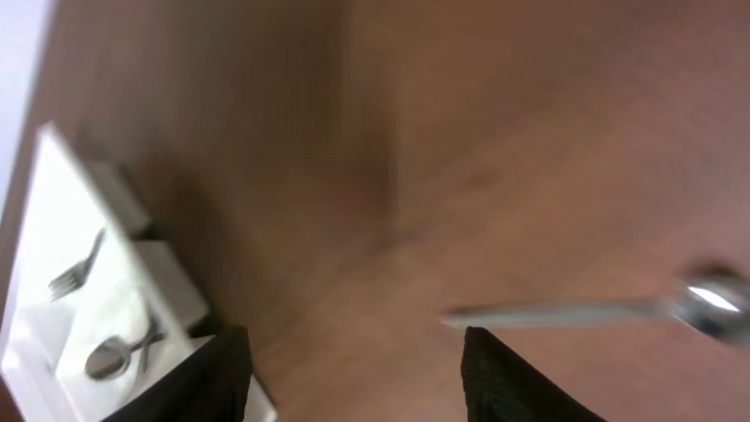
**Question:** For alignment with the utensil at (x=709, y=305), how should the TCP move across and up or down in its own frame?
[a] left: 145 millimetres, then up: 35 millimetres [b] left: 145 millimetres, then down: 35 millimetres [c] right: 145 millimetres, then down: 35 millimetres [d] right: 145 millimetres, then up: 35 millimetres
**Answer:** c

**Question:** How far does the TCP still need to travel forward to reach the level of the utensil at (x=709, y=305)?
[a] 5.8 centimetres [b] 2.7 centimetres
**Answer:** a

